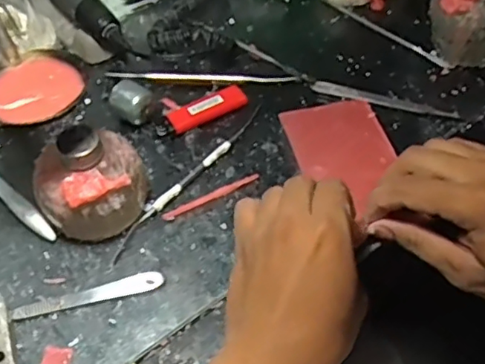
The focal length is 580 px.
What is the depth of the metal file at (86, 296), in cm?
38.5
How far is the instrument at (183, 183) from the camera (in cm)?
44.6
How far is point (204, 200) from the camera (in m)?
0.436
